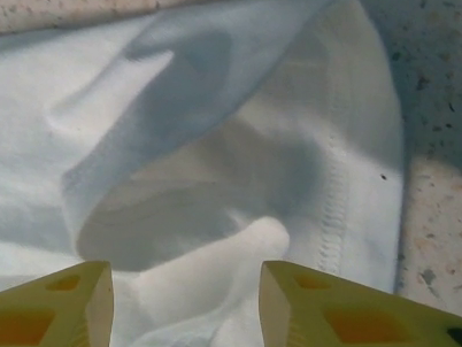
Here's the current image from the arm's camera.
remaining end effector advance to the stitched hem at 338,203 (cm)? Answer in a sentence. Along the tool axis, the stitched hem at 338,203 sits beyond the tool tip by 3.7 centimetres.
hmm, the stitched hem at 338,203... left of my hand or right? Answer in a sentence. With the gripper as reference, the stitched hem at 338,203 sits to the right.
